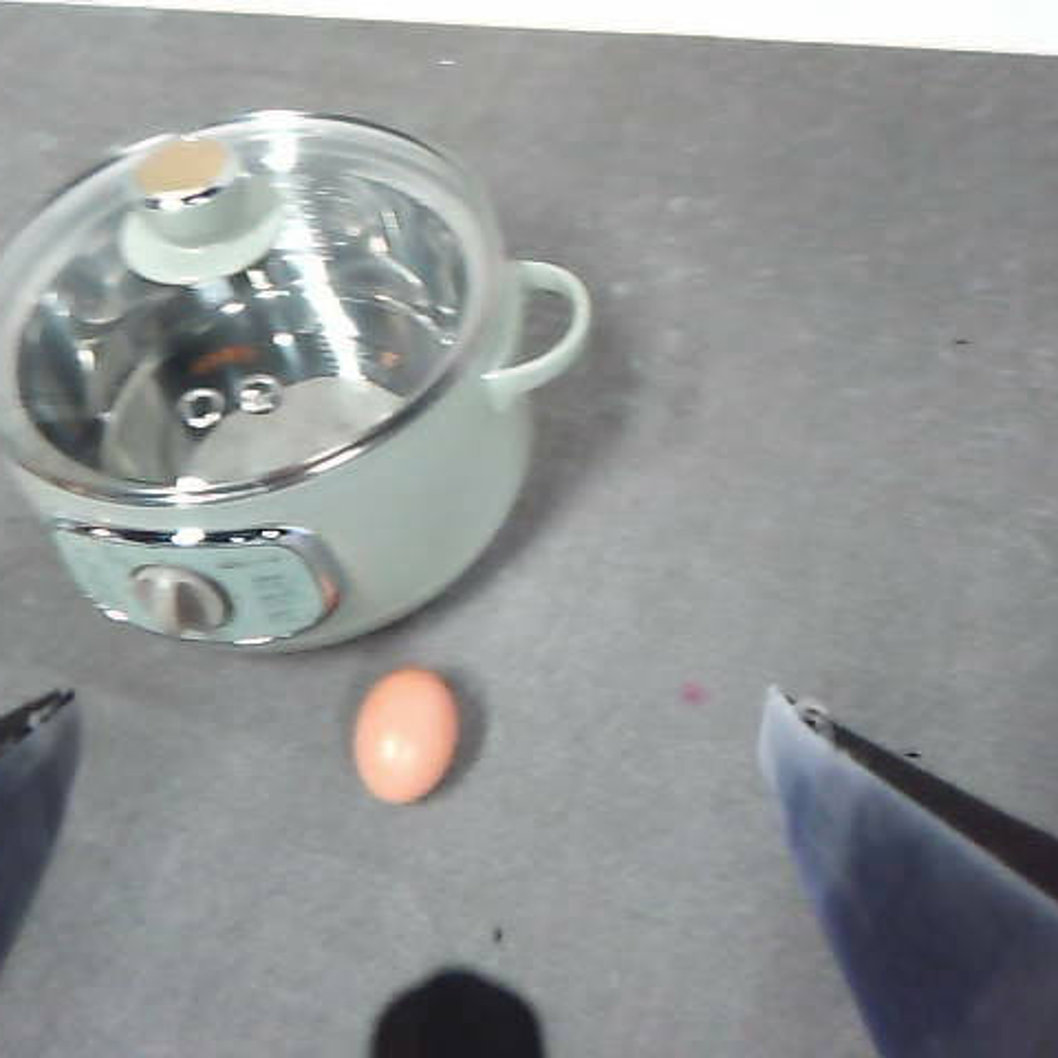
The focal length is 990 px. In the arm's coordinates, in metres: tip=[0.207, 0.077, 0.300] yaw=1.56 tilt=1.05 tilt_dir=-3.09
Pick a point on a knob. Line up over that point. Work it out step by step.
Knob: pixel (186, 605)
Spot straight below the gripper: below the picture
Offset right in the picture ≈ -0.126 m
Offset up in the picture ≈ 0.161 m
Picture right, in the arm's axes = (cos(yaw), sin(yaw)) = (cos(1.56), sin(1.56)) = (0.011, 1.000)
Picture up, in the arm's axes = (-sin(yaw), cos(yaw)) = (-1.000, 0.011)
Move = offset right × picture right + offset up × picture up = -0.126 × (0.011, 1.000) + 0.161 × (-1.000, 0.011) = (-0.162, -0.124) m
New position = tip + move = (0.207, 0.077) + (-0.162, -0.124) = (0.045, -0.047) m
Length of the move = √((-0.162)² + (-0.124)²) = 0.204 m
Lined up before moving (within 0.02 m)? 0.204 ≥ 0.02, so no
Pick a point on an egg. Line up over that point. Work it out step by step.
Egg: pixel (406, 728)
Spot straight below the gripper: below the picture
Offset right in the picture ≈ -0.041 m
Offset up in the picture ≈ 0.126 m
Picture right, in the arm's axes = (cos(yaw), sin(yaw)) = (cos(1.56), sin(1.56)) = (0.011, 1.000)
Picture up, in the arm's axes = (-sin(yaw), cos(yaw)) = (-1.000, 0.011)
Move = offset right × picture right + offset up × picture up = -0.041 × (0.011, 1.000) + 0.126 × (-1.000, 0.011) = (-0.126, -0.040) m
New position = tip + move = (0.207, 0.077) + (-0.126, -0.040) = (0.081, 0.037) m
Length of the move = √((-0.126)² + (-0.040)²) = 0.132 m
Lined up before moving (within 0.02 m)? 0.132 ≥ 0.02, so no
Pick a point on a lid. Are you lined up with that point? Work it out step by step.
Lid: pixel (243, 298)
Spot straight below the gripper: below the picture
Offset right in the picture ≈ -0.123 m
Offset up in the picture ≈ 0.340 m
Picture right, in the arm's axes = (cos(yaw), sin(yaw)) = (cos(1.56), sin(1.56)) = (0.011, 1.000)
Picture up, in the arm's axes = (-sin(yaw), cos(yaw)) = (-1.000, 0.011)
Move = offset right × picture right + offset up × picture up = -0.123 × (0.011, 1.000) + 0.340 × (-1.000, 0.011) = (-0.341, -0.119) m
New position = tip + move = (0.207, 0.077) + (-0.341, -0.119) = (-0.134, -0.042) m
Length of the move = √((-0.341)² + (-0.119)²) = 0.361 m
Lined up (within 0.02 m)? 0.361 ≥ 0.02, so no
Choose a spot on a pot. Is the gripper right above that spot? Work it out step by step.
Pot: pixel (247, 380)
Spot straight below the gripper: below the picture
Offset right in the picture ≈ -0.132 m
Offset up in the picture ≈ 0.330 m
Picture right, in the arm's axes = (cos(yaw), sin(yaw)) = (cos(1.56), sin(1.56)) = (0.011, 1.000)
Picture up, in the arm's axes = (-sin(yaw), cos(yaw)) = (-1.000, 0.011)
Move = offset right × picture right + offset up × picture up = -0.132 × (0.011, 1.000) + 0.330 × (-1.000, 0.011) = (-0.331, -0.128) m
New position = tip + move = (0.207, 0.077) + (-0.331, -0.128) = (-0.124, -0.051) m
Length of the move = √((-0.331)² + (-0.128)²) = 0.355 m
Lined up (within 0.02 m)? 0.355 ≥ 0.02, so no
